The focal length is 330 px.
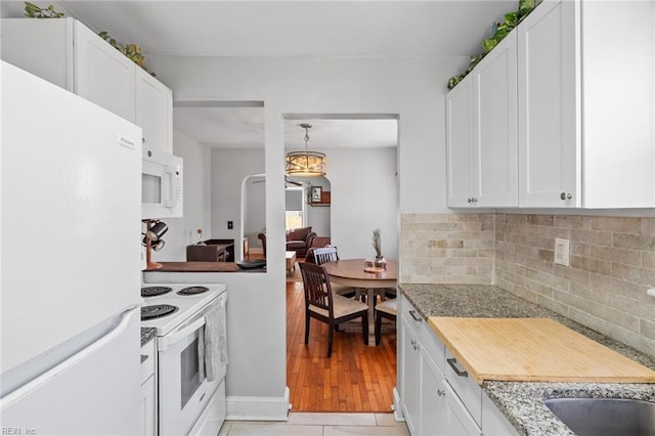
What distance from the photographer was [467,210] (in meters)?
2.16

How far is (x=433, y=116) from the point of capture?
2.18 m

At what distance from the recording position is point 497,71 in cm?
152

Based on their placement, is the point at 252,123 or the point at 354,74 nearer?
the point at 354,74

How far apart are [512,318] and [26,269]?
169 cm

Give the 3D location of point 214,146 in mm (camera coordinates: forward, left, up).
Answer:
(5965, 2035, 1280)

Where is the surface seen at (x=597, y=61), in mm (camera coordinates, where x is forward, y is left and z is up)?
(1025, -834, 483)

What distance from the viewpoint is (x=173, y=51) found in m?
2.11

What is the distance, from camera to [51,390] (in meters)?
0.70

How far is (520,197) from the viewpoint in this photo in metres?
1.36

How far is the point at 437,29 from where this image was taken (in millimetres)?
1873

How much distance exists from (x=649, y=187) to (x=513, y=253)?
3.25 ft

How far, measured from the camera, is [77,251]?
767 mm

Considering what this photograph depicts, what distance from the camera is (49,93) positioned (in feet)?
2.29

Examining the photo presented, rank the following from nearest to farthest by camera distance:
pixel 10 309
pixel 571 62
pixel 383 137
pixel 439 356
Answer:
pixel 10 309, pixel 571 62, pixel 439 356, pixel 383 137

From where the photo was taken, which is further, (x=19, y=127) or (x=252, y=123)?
(x=252, y=123)

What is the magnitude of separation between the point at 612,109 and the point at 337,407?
228 centimetres

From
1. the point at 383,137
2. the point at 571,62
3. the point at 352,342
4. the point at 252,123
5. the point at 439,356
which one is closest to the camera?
the point at 571,62

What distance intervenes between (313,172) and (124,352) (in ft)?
11.9

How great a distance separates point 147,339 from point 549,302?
1849 millimetres

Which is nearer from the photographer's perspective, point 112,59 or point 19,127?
point 19,127

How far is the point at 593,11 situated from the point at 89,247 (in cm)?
158

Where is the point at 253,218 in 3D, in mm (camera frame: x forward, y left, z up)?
(8070, 1806, -12)
